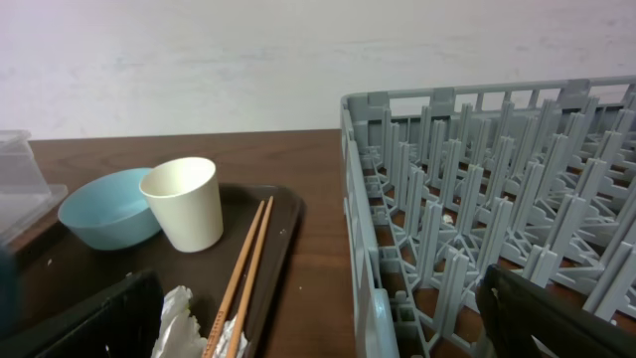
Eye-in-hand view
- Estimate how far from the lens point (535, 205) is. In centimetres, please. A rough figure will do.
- ~34 cm
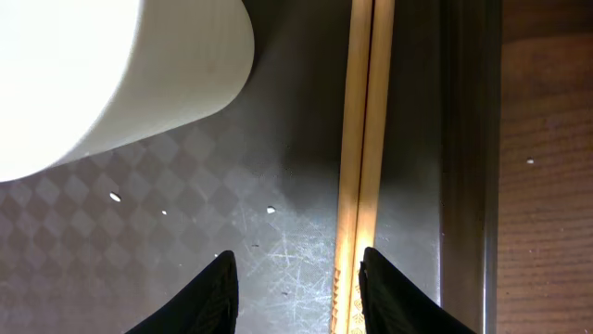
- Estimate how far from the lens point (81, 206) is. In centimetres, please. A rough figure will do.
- ~15 cm
